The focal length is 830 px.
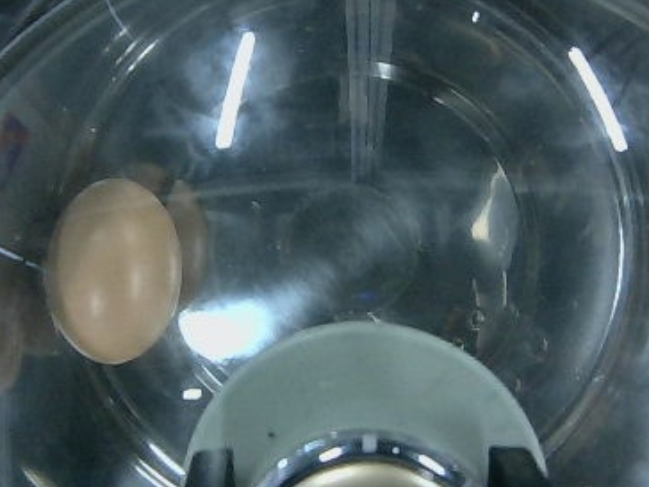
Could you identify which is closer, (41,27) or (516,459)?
(516,459)

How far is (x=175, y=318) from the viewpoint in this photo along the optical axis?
10.80 inches

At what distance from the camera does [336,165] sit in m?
0.288

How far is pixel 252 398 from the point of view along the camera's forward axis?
0.153 m

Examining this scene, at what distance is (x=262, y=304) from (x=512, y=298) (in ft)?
0.289

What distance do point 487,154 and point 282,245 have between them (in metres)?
0.078

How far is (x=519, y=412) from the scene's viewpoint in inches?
6.15

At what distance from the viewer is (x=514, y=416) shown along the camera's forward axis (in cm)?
15.7

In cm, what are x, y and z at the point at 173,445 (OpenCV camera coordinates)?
(-5.0, 6.7, 28.0)

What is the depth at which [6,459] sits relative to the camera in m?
0.227

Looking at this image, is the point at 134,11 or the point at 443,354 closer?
the point at 443,354

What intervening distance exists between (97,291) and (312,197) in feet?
0.271

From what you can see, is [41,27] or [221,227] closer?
[41,27]

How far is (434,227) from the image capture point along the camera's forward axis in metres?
0.296

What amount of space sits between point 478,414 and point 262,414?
40 mm

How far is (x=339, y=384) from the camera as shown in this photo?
153 mm

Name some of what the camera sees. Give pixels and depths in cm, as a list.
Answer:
- lid [578,231]: 28.0 cm

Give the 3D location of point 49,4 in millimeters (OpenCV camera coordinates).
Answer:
(-64, -56, 189)
